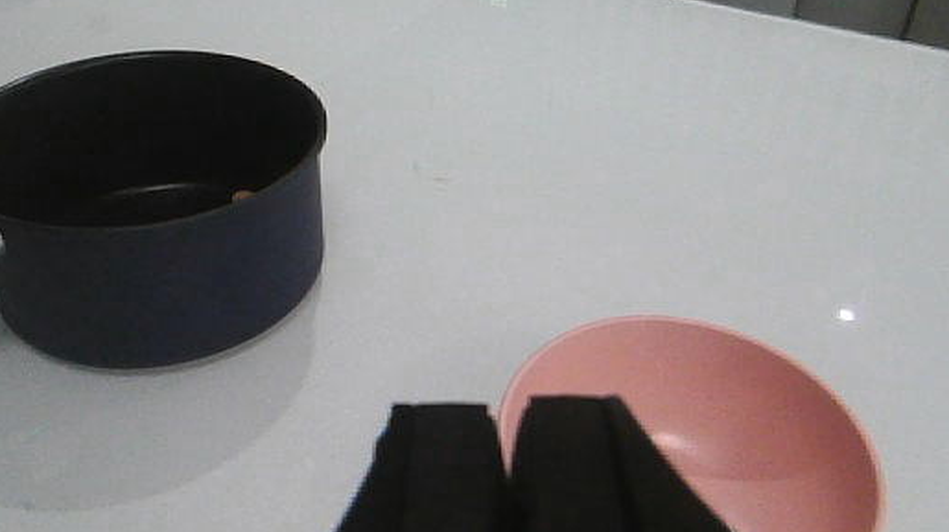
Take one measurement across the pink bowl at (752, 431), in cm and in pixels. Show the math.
Actual span ≈ 13.3 cm
Edge pixels: (533, 356), (881, 512)
Apparent span = √((881 − 533)² + (512 − 356)²) = 381 px
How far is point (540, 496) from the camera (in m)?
0.093
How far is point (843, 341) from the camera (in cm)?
46.4
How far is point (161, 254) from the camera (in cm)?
37.5
